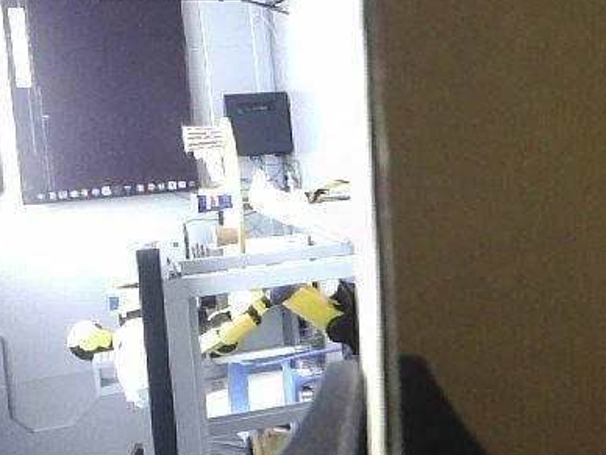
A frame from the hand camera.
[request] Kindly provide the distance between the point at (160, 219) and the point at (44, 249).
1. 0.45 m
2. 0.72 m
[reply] 2
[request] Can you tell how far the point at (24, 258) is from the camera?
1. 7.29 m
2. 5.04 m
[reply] 2
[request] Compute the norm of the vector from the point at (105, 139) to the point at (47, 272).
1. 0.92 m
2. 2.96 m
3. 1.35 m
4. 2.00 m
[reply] 1
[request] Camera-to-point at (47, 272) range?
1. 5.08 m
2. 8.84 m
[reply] 1
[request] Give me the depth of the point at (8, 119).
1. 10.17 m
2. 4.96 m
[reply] 2
